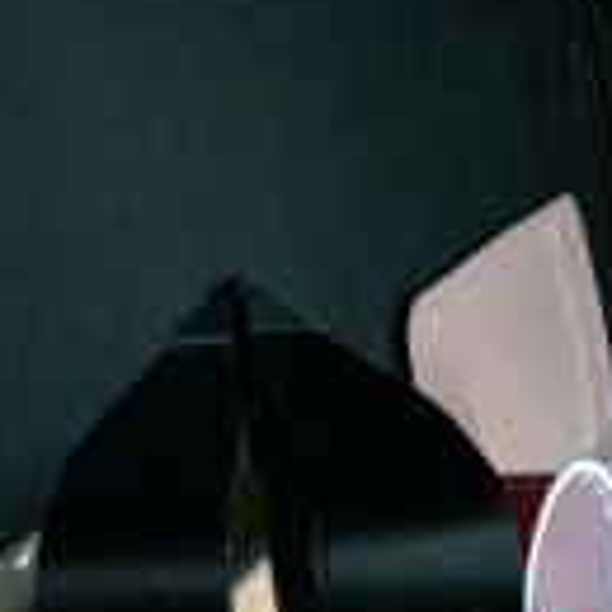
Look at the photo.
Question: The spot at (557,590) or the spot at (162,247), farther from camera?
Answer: the spot at (557,590)

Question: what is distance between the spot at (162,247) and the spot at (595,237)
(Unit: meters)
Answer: 0.369 m

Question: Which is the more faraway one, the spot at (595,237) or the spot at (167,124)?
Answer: the spot at (595,237)

